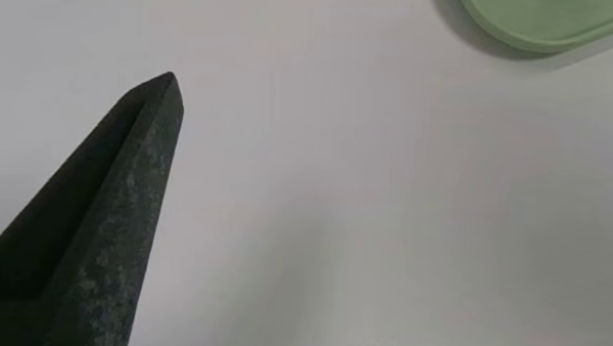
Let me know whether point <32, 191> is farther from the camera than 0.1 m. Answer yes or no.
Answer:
Yes
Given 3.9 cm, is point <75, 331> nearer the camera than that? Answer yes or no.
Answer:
No
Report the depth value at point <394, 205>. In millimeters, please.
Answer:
Around 240 mm.
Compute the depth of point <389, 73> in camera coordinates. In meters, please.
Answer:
Roughly 0.256 m from the viewpoint.
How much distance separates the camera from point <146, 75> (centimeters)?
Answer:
It's 25.6 cm away.
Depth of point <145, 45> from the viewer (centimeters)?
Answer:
It's roughly 25.9 cm from the lens.
